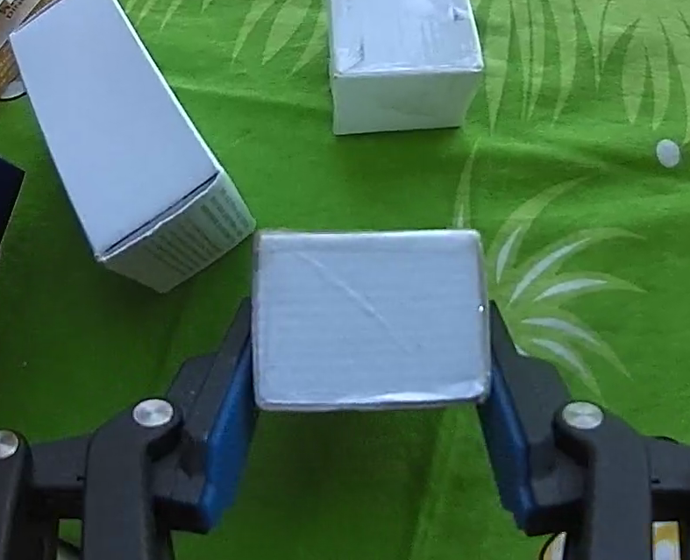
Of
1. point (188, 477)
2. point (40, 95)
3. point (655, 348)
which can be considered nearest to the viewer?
point (188, 477)

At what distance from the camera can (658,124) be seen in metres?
0.156

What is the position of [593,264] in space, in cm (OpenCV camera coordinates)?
(7.3, -0.2, 14.8)

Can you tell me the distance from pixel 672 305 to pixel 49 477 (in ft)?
0.538

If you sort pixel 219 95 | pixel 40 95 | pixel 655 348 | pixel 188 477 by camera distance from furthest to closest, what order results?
pixel 219 95 → pixel 655 348 → pixel 40 95 → pixel 188 477

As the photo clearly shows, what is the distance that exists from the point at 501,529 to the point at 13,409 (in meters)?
0.148

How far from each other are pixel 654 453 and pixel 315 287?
0.066 metres

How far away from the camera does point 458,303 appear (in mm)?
97

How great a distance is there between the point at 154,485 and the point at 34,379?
0.101 m

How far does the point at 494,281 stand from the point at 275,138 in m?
0.078

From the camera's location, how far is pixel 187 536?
13.8cm

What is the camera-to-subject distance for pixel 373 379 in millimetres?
96

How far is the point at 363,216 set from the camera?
155 mm

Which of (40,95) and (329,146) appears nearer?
(40,95)

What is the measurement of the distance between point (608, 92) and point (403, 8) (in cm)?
8.2

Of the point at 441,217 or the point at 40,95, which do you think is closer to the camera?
the point at 40,95

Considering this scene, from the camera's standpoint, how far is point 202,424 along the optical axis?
0.083 m

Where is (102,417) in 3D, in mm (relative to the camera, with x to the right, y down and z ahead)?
(-71, 43, 145)

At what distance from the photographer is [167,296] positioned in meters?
0.152

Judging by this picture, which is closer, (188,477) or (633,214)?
(188,477)

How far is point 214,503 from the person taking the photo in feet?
0.251

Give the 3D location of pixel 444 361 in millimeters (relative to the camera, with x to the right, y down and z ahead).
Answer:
(18, 15, 95)

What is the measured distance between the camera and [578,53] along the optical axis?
6.46 inches
